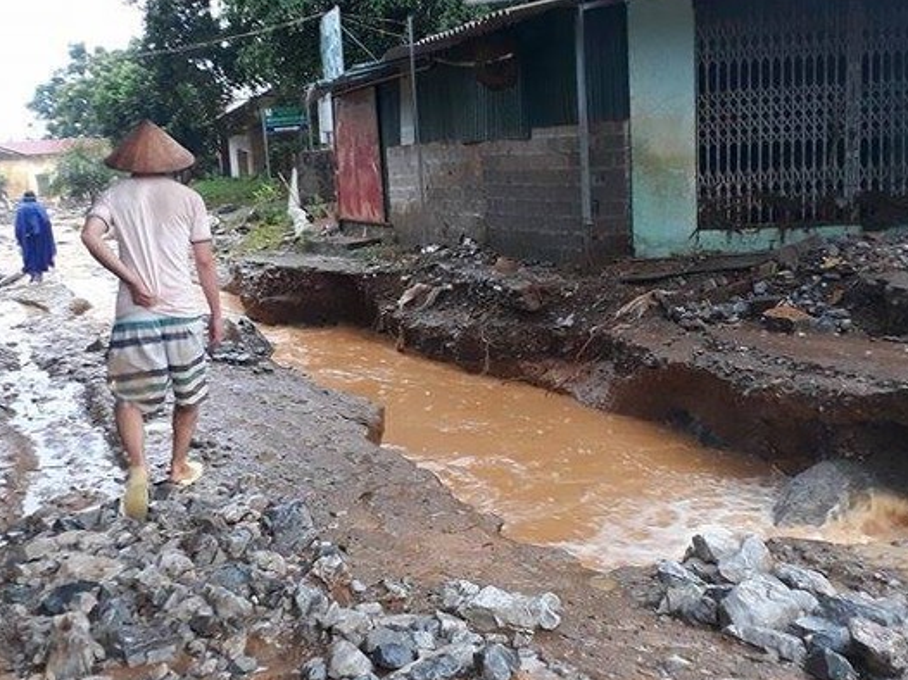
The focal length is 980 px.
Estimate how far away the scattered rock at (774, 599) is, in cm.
366.8
